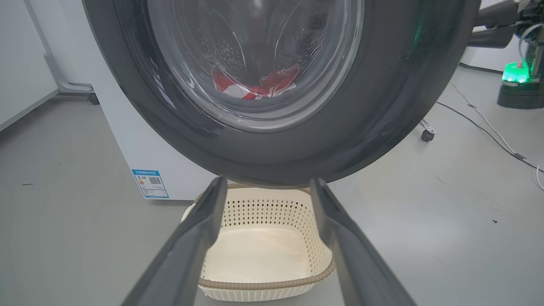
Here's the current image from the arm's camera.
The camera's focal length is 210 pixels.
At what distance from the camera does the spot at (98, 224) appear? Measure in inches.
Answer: 20.8 inches
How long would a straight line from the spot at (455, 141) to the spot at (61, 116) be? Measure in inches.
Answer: 75.2 inches
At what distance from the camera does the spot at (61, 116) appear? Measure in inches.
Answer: 35.4 inches
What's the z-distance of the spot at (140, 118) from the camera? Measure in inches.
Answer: 16.3 inches
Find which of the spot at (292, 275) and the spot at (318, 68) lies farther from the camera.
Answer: The spot at (292, 275)
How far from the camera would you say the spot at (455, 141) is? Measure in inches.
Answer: 41.3 inches
